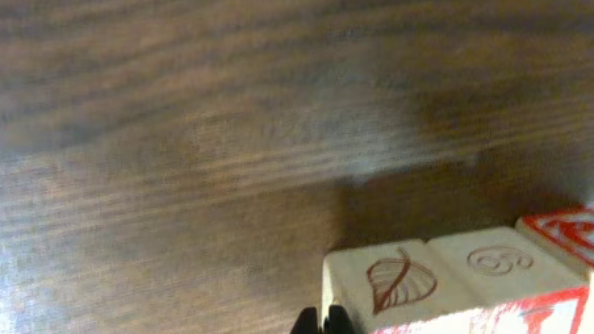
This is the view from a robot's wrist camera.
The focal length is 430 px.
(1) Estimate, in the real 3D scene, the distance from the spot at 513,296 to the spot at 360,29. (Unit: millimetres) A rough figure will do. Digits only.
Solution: 71
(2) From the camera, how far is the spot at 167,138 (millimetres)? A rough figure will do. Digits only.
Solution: 93
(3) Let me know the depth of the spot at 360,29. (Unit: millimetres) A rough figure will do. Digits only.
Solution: 95
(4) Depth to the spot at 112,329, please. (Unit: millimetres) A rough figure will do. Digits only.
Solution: 105
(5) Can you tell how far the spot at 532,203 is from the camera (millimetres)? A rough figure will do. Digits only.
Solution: 124
